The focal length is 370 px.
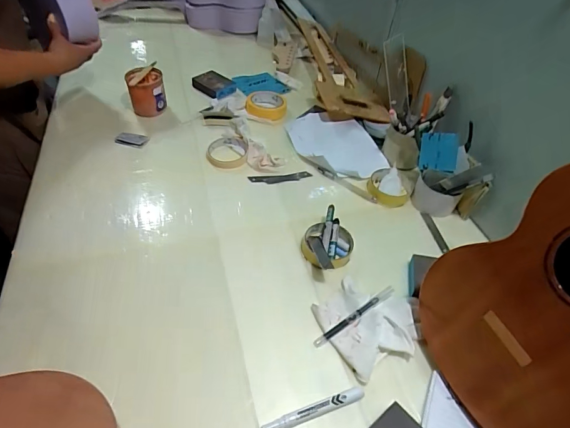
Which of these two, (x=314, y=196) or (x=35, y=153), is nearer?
(x=314, y=196)

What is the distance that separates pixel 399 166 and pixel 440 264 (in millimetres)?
329

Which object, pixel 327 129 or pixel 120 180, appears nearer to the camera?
pixel 120 180

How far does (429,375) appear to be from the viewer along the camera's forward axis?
49.6 cm

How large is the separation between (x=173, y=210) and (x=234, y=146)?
0.190 m

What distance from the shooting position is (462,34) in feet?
2.844

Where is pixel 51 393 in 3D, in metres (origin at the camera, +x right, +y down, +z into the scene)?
(-0.234, 0.180, 0.359)

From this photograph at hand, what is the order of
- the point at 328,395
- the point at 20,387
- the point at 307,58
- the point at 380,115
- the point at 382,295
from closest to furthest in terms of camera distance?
the point at 20,387, the point at 328,395, the point at 382,295, the point at 380,115, the point at 307,58

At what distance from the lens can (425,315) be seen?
1.756ft

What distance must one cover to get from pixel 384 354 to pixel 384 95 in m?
0.618

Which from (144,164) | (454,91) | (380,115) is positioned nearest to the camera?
(454,91)

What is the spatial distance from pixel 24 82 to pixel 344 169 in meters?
0.661

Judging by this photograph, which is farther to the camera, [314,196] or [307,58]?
[307,58]

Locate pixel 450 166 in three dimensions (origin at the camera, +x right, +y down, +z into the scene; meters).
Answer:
(0.284, -0.081, 0.666)

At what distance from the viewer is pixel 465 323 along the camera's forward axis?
1.506ft

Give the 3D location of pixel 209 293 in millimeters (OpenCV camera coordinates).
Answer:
(-121, 126, 587)

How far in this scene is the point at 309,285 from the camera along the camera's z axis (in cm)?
58.3

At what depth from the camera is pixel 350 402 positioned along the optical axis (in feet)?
1.499

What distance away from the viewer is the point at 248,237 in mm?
676

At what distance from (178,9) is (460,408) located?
4.744ft

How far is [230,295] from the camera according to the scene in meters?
0.583

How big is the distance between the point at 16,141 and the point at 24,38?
0.233m

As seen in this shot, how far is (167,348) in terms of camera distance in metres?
0.542
